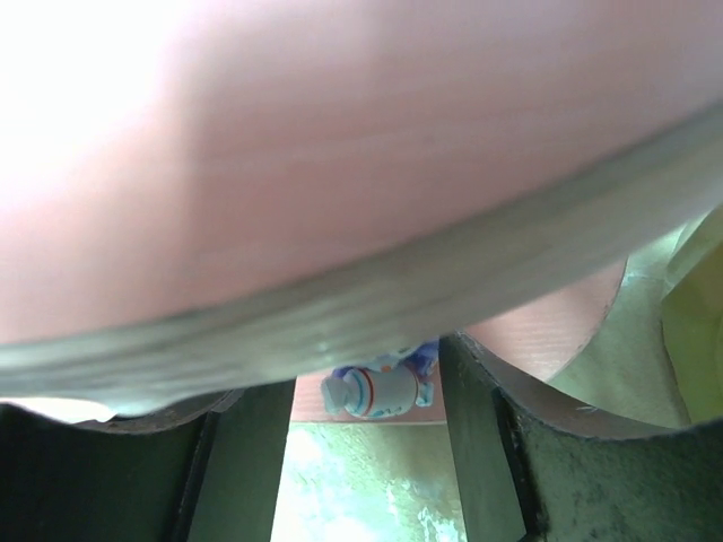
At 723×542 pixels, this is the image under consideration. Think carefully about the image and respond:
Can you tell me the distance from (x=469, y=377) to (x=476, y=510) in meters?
0.029

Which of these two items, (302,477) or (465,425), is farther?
(302,477)

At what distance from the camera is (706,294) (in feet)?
0.426

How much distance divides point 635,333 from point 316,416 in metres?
0.141

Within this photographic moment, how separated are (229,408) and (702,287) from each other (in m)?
0.138

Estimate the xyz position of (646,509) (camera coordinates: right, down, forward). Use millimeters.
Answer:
(27, 23, 43)

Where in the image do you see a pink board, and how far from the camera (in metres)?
(554, 328), 0.172 metres

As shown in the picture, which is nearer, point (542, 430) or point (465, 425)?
point (542, 430)

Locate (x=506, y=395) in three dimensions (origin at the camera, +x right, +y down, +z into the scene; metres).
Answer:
(0.026, 0.022, 0.084)

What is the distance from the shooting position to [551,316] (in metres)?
0.174

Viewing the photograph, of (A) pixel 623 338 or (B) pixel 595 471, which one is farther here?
(A) pixel 623 338

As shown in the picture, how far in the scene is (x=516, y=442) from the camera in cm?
7.0

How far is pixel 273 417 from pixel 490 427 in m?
0.056

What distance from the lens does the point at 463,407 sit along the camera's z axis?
0.354ft

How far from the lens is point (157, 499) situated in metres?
0.058

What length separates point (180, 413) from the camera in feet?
0.245

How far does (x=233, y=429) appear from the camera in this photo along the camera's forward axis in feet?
0.265

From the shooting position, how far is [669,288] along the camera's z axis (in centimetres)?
16.2
